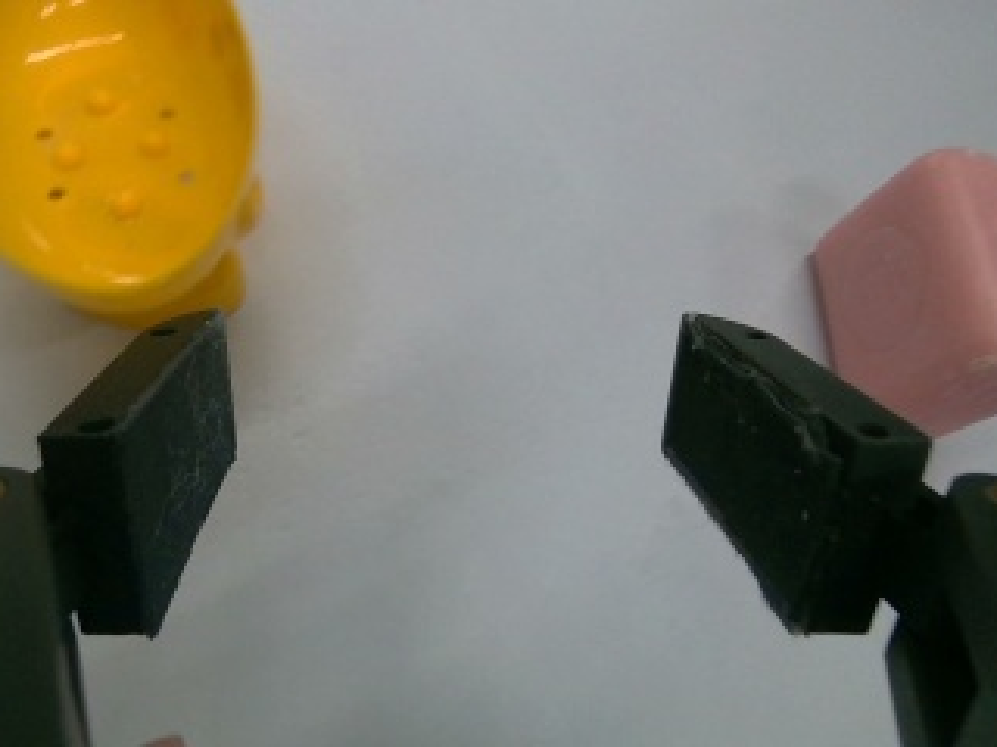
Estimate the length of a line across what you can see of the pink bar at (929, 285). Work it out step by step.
Actual size ≈ 7.7 cm
Edges: (885, 182), (986, 420)
Size in the image = sqrt((986 - 885)^2 + (420 - 182)^2) = 259 px
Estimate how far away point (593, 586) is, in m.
0.17
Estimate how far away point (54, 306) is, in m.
0.18
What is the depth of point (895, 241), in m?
0.20
